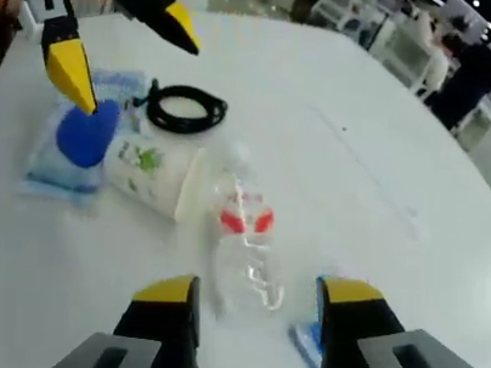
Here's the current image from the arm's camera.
To reach the horizontal middle of the picture, the blue plastic packet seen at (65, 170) must slide right.
From the camera's view, relative to the cup, the blue plastic packet is on the left.
Taking the bottle as reference, the blue plastic packet appears on the left side in the photo.
Toward the blue plastic packet, the bottle must move in the image in this vertical direction: up.
